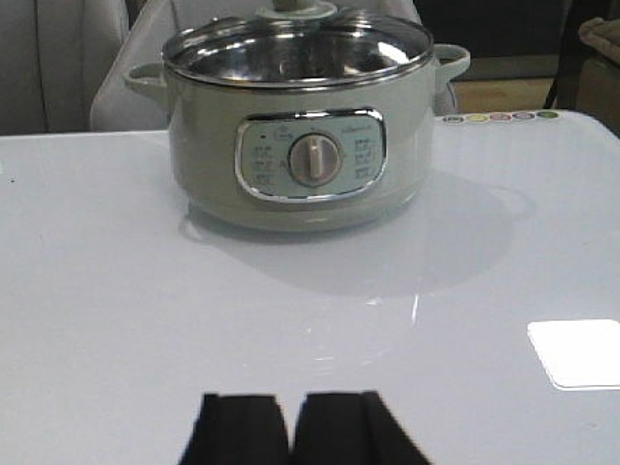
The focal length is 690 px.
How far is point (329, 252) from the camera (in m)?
0.581
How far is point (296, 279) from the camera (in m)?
0.547
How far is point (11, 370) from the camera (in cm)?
46.6
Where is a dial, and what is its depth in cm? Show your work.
Location: (314, 156)
Endpoints: (314, 133), (314, 186)
Size in pixels = 186 - 133 = 53 px
Real size ≈ 4.1 cm
Depth = focal length × real size / size in pixels = 690 × 4.1 / 53 = 53.4 cm
